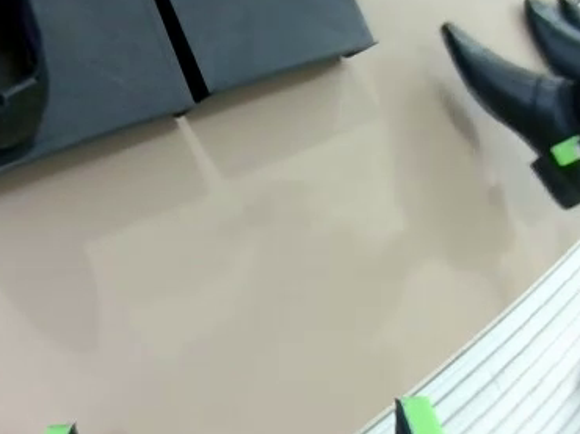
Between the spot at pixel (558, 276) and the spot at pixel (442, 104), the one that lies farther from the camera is the spot at pixel (558, 276).
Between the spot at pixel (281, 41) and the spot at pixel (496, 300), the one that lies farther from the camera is the spot at pixel (496, 300).
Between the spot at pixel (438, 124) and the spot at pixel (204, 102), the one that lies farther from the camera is the spot at pixel (438, 124).
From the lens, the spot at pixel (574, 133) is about 22.4 inches away.
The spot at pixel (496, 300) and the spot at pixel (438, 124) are 8.7 inches apart.
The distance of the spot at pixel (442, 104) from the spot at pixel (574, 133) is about 7.2 inches.
